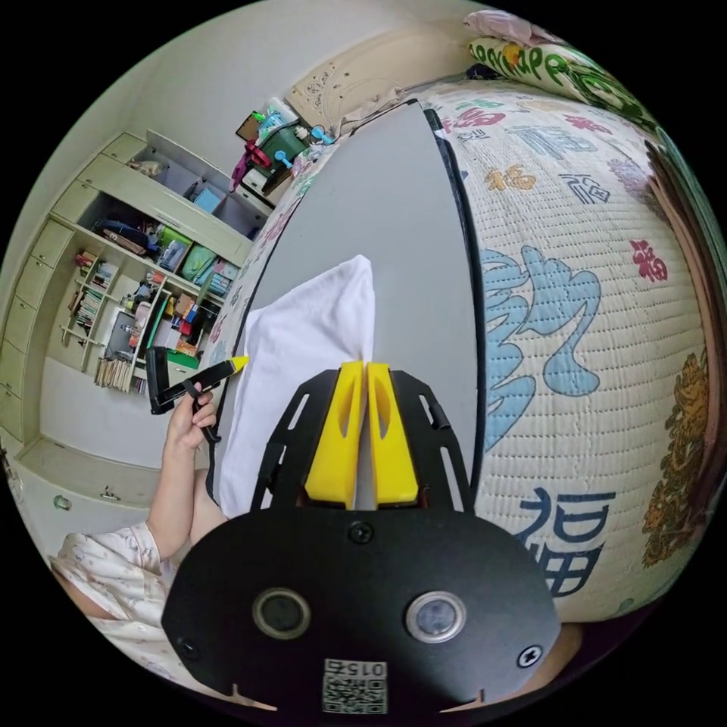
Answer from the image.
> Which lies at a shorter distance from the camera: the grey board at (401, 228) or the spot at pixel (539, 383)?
spot at pixel (539, 383)
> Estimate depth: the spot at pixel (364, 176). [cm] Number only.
37.7
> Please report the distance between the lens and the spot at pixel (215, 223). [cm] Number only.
198.6
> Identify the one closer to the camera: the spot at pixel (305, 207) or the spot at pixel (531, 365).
spot at pixel (531, 365)
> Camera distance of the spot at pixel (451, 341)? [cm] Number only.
17.3
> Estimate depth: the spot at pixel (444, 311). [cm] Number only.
18.4
